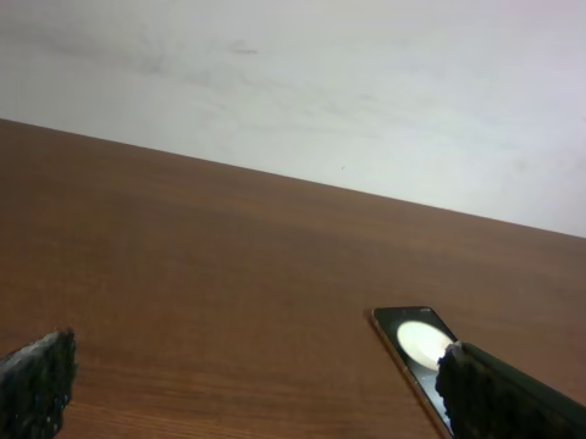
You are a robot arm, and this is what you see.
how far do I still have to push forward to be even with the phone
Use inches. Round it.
9 inches

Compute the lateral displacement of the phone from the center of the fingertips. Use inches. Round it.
right 5 inches

